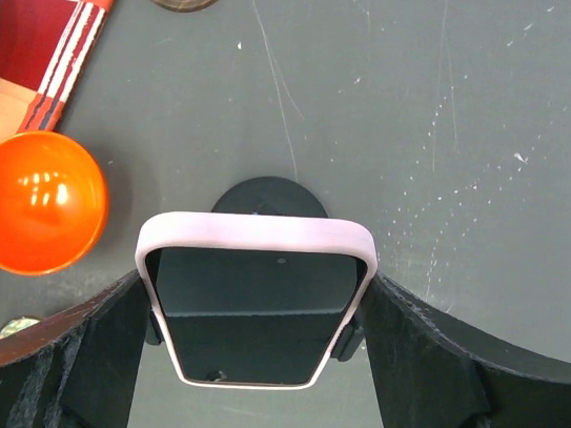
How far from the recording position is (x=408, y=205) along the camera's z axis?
14.63 inches

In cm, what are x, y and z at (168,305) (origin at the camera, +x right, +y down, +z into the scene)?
(-4.0, 3.2, 14.0)

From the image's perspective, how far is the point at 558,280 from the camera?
1.207 feet

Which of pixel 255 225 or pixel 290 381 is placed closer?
pixel 255 225

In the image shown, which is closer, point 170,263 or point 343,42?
point 170,263

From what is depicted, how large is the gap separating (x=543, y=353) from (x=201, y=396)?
300 millimetres

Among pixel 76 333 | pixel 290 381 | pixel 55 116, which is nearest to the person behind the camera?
pixel 76 333

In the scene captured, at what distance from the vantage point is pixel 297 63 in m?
0.382

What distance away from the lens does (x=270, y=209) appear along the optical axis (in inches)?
14.00

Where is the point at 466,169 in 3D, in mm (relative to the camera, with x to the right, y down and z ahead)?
(162, -39, 376)

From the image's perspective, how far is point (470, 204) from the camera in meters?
0.373

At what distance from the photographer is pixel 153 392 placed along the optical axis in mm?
352

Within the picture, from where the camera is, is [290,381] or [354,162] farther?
[354,162]

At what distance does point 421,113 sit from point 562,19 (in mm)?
158

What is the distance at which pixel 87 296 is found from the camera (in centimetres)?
35.9

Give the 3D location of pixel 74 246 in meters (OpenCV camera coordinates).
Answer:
(-0.169, 0.026, 0.321)

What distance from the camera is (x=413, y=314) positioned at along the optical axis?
0.102 m

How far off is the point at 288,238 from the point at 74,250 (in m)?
0.261

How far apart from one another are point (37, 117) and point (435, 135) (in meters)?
0.358

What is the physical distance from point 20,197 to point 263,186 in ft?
0.666

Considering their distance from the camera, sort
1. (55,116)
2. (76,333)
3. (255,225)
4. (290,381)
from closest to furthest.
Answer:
1. (76,333)
2. (255,225)
3. (290,381)
4. (55,116)

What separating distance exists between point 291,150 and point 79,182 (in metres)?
0.185

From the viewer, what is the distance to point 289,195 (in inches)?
14.09
